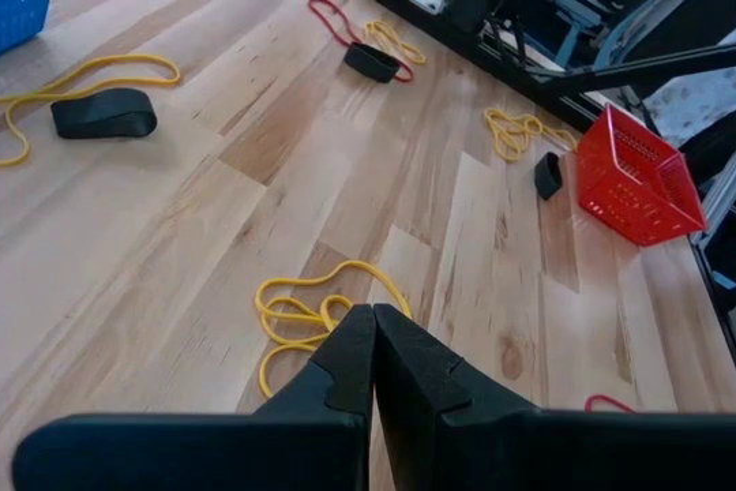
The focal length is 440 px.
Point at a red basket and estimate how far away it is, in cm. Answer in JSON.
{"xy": [637, 191], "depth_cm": 41.9}
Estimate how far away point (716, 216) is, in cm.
52.4
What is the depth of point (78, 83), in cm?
27.5
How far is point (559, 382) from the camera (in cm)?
30.2
